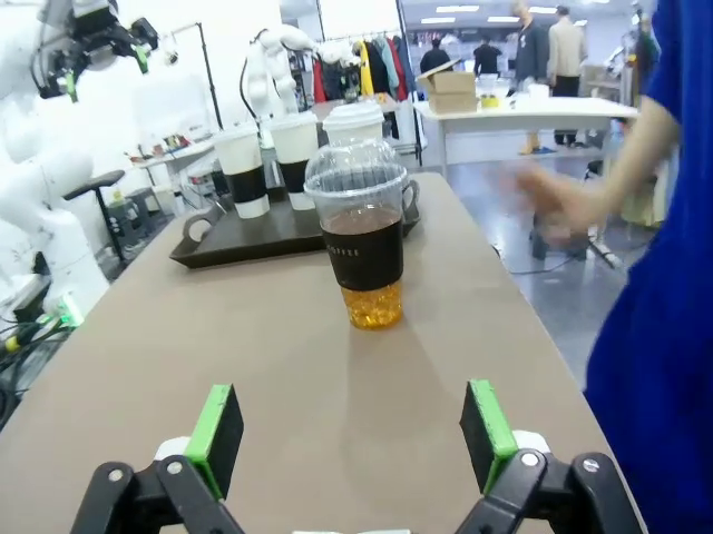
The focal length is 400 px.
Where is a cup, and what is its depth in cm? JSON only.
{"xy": [236, 145], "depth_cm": 65.6}
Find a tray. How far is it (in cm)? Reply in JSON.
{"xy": [216, 225], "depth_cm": 74.2}
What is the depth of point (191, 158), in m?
2.211
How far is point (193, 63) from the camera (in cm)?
227.3
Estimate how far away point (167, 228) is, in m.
0.806
